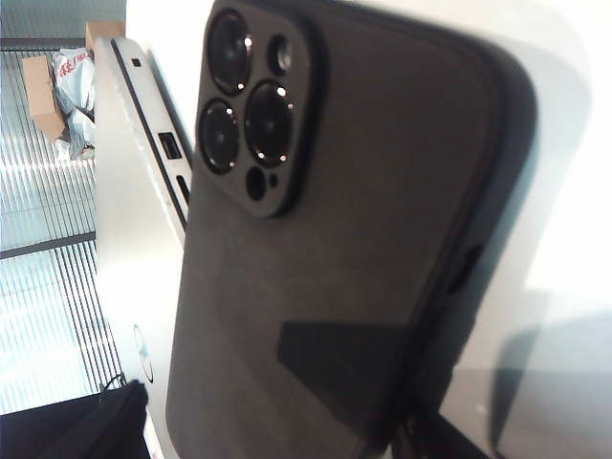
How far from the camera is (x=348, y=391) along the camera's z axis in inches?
3.34

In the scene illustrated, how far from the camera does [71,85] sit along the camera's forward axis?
1366 millimetres

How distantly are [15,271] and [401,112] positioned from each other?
2.331 m

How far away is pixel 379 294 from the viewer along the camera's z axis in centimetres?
7.4

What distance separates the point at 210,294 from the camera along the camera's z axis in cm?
12.4

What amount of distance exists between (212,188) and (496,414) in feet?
0.263

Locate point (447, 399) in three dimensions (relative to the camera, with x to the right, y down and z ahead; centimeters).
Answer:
(2.6, 3.3, 8.5)

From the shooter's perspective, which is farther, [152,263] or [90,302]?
[90,302]

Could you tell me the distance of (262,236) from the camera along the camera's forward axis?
0.098 meters

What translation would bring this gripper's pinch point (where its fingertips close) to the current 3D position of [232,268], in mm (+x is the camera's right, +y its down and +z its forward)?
(-11, -27, 16)

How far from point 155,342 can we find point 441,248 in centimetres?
20.9

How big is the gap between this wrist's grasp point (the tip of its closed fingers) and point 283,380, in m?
0.007

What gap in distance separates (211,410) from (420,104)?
0.117 metres

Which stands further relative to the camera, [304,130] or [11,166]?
[11,166]

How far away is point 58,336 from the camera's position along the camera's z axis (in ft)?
6.747

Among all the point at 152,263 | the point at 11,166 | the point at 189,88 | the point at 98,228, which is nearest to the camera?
the point at 189,88

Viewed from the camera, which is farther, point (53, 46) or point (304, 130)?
point (53, 46)

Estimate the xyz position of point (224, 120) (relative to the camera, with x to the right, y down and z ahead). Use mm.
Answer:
(-20, -25, 99)

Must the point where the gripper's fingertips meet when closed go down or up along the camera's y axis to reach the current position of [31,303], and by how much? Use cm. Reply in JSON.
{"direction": "down", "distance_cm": 30.8}

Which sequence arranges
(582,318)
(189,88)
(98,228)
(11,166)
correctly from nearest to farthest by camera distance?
(582,318)
(189,88)
(98,228)
(11,166)

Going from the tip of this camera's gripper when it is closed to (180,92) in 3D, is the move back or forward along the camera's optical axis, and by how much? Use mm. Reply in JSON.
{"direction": "forward", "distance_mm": 80}

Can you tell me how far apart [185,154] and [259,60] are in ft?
0.371

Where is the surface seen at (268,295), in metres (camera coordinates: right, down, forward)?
(-0.010, 0.016, 0.101)

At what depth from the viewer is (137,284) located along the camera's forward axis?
0.790 feet

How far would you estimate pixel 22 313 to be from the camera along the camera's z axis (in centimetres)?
197.6

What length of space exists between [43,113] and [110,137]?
1373mm

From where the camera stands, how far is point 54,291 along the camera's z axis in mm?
2043
